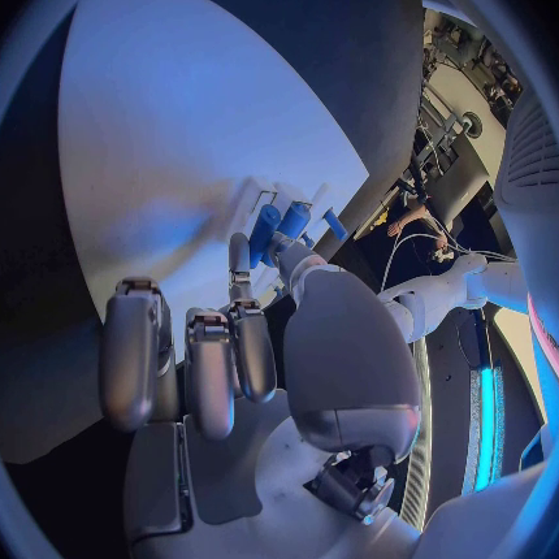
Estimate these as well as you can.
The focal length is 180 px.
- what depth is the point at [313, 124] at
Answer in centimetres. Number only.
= 11.5
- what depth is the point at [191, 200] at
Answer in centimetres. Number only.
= 9.5
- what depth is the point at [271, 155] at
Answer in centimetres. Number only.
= 11.3
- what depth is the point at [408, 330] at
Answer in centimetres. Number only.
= 29.7
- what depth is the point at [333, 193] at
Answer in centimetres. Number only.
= 23.1
